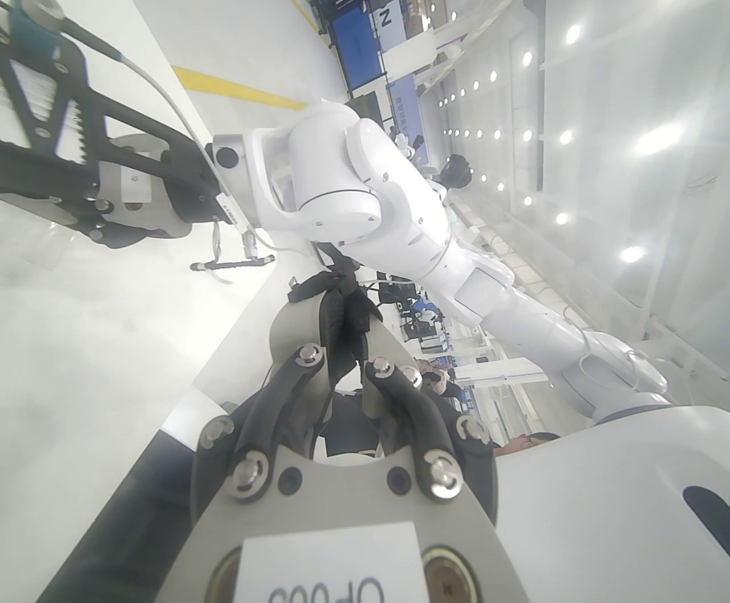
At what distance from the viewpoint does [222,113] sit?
1.612 metres

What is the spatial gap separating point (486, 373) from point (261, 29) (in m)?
5.888

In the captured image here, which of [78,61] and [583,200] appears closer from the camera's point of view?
[78,61]

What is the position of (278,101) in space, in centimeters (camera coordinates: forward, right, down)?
(243.0, -69.3, -188.4)

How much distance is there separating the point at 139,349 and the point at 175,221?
19.6cm

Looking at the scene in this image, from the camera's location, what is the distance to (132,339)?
0.299 meters

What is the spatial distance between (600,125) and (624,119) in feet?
1.151

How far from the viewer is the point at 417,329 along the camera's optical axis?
5.194 meters

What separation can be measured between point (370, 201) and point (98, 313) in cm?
31.1

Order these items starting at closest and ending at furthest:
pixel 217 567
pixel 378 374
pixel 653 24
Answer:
pixel 217 567 → pixel 378 374 → pixel 653 24

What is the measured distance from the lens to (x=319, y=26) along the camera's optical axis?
479.8 cm

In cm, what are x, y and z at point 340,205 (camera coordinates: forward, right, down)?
(19.9, -0.9, -7.4)

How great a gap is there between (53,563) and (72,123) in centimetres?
33.2

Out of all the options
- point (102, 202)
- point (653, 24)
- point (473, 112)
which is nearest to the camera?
point (102, 202)

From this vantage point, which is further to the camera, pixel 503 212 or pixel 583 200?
pixel 503 212

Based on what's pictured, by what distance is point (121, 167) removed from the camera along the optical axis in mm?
186

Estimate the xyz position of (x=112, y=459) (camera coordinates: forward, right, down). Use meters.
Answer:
(0.260, -0.244, 0.164)

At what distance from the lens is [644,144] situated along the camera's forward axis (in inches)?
151.37

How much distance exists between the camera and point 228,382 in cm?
122.0

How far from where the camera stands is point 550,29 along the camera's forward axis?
4609 millimetres

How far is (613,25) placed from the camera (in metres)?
3.810

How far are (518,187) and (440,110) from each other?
2864mm

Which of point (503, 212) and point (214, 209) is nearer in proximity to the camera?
point (214, 209)
